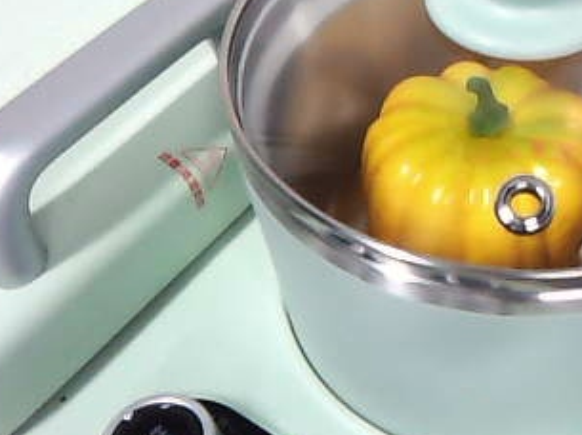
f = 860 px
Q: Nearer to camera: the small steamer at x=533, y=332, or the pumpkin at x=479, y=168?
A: the small steamer
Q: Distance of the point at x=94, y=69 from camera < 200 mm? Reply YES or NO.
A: NO
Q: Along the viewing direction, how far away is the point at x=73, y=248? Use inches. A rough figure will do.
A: about 11 in
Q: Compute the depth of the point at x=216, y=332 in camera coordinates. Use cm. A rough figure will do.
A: about 29 cm
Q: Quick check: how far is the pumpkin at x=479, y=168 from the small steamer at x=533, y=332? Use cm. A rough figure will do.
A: about 7 cm
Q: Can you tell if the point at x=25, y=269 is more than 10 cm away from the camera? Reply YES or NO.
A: YES
